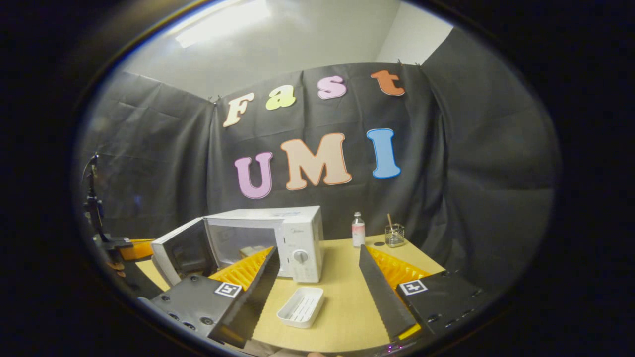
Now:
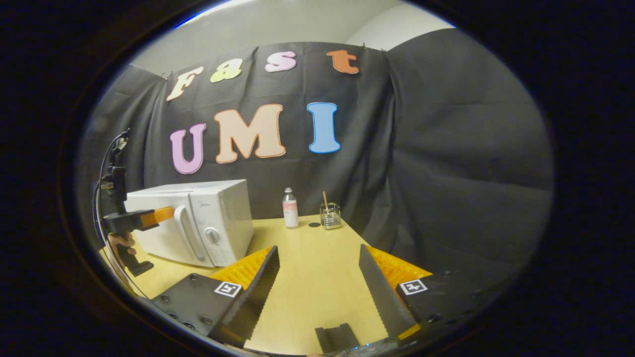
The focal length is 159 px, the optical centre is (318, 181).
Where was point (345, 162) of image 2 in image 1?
[405, 184]
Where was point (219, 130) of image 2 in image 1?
[287, 159]
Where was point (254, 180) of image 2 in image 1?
[324, 205]
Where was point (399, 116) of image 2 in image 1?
[448, 135]
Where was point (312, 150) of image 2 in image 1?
[375, 176]
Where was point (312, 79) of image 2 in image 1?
[365, 105]
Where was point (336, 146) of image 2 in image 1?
[397, 170]
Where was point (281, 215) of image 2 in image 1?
[349, 236]
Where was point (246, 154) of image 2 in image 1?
[315, 182]
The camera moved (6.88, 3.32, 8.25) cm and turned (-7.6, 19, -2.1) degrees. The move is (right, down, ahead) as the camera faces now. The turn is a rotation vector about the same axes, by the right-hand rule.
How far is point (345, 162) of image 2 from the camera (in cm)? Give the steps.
Match in image 1: (405, 184)
Lens distortion: too large to triangulate
Depth: about 82.5 cm
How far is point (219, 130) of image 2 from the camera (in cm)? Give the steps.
Match in image 1: (287, 159)
Lens distortion: too large to triangulate
Depth: about 68.8 cm
